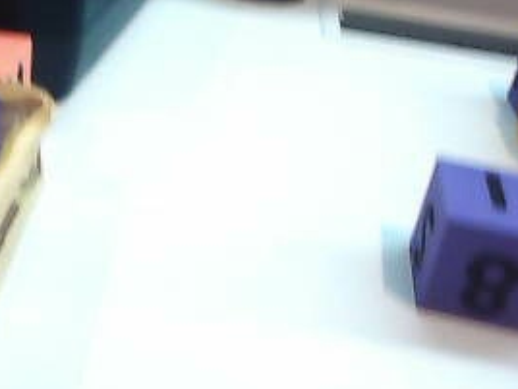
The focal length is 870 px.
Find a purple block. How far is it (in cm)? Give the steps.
Location: (491, 250)
Edges: (476, 317), (510, 172)
Size in the image = sqrt((510 - 476)**2 + (317 - 172)**2) = 149 px
Actual size ~ 6.4 cm
Distance from the camera = focal length * actual size / size in the image = 870 * 6.4 / 149 = 37.4 cm
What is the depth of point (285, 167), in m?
0.465
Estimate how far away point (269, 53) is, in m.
0.594
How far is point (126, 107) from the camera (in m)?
0.502
